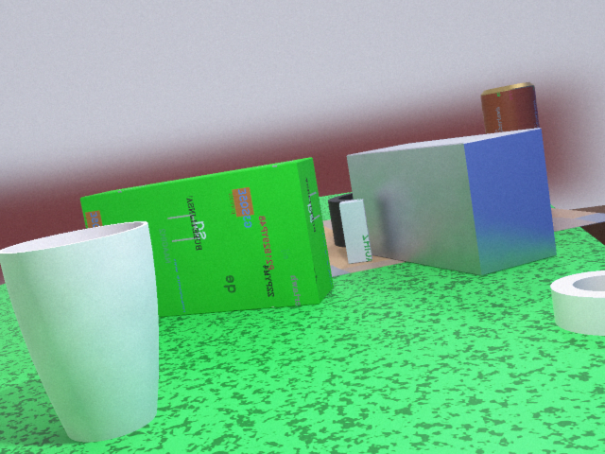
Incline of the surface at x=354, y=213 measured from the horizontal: 90°
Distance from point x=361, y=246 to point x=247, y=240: 14.7 cm
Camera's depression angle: 7°
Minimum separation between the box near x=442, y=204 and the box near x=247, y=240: 8.0 cm
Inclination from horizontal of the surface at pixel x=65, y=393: 78°
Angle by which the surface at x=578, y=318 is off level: 90°
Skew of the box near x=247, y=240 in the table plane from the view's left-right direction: 15°
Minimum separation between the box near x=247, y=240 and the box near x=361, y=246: 8.2 cm
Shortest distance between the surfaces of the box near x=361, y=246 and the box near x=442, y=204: 0.7 cm
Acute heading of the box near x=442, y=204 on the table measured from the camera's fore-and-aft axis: 23°
